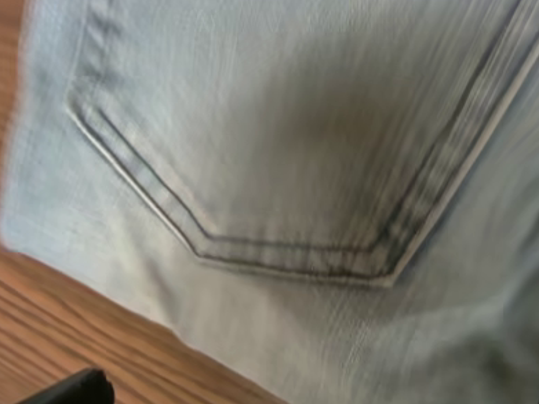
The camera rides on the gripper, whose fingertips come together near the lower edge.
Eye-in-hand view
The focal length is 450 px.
Distance and direction, both horizontal and vertical, from the gripper's aim to the denim near (411,186)? Answer in cm. 2.7 centimetres right / 2.3 centimetres up.
Along the approach direction, how far is the denim near (411,186) past the fingertips? Answer in cm. 6.6 centimetres.
